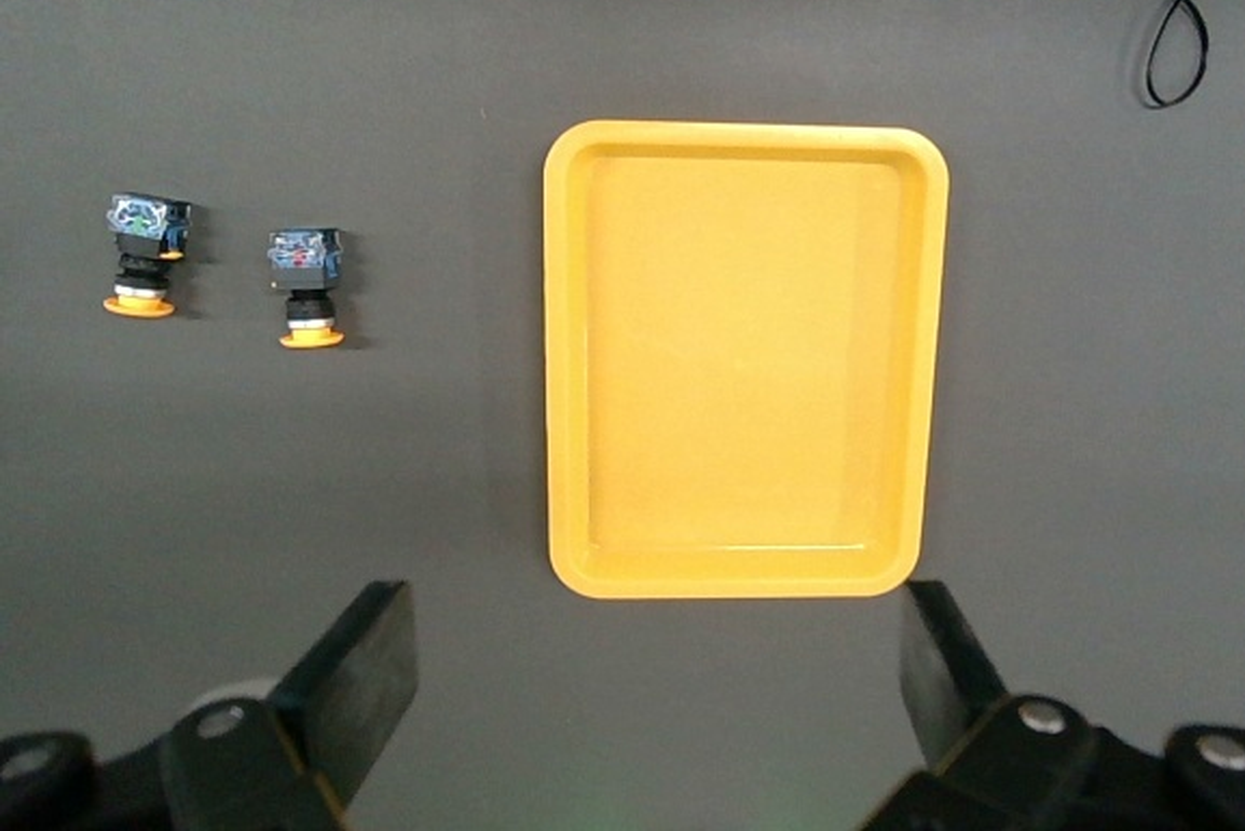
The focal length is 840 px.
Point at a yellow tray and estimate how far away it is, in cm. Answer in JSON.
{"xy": [745, 270], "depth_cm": 58.2}
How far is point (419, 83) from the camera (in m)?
0.552
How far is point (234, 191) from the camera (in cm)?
56.1
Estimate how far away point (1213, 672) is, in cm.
66.8
